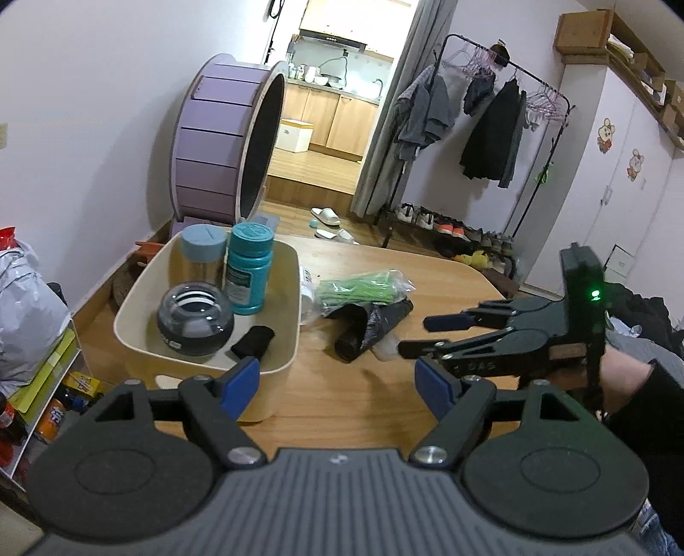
Looking through the camera, pixel (566,203) is about 168.9 cm away.
Pixel (481,398) appears at a camera distance of 8.5 cm.
Pixel (330,286) lies at roughly 37.8 cm from the camera.
The distance from the camera to pixel (141,244) is 103.8 cm.
From pixel (329,212) to pixel (481,398) it is 203.4 cm.
Relative to the camera, pixel (329,212) is deeper than pixel (501,477) by 199.9 cm.
Looking through the camera, pixel (568,143) is about 161.5 cm away.
